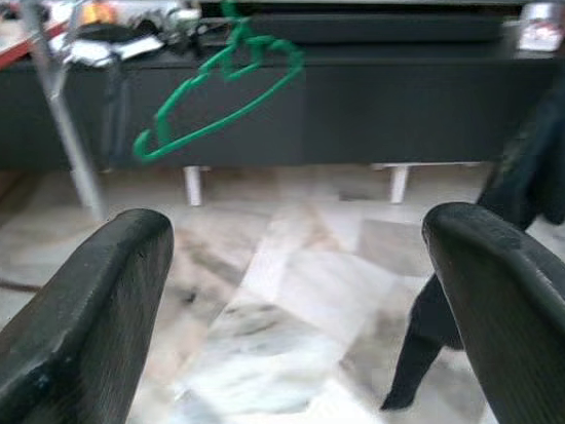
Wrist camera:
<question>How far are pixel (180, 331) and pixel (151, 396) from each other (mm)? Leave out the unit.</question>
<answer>180</answer>
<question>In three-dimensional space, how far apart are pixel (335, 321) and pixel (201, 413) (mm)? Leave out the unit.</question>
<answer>394</answer>
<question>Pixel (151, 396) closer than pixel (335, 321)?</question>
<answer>yes</answer>
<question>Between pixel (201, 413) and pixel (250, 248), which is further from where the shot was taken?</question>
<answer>pixel (250, 248)</answer>
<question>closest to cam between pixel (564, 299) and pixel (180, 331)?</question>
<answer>pixel (564, 299)</answer>
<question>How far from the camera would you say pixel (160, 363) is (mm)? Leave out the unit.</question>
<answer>997</answer>
